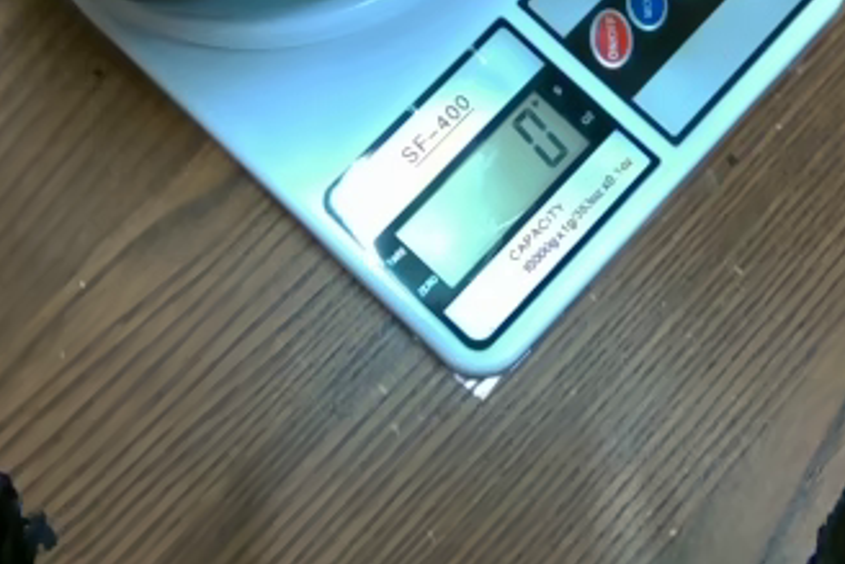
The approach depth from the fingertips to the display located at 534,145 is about 0.128 metres.
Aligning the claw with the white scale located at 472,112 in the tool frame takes 0.009 metres to the right and 0.004 metres up.
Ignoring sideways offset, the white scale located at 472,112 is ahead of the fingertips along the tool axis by 0.133 metres.
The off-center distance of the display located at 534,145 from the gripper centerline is 0.025 metres to the right.
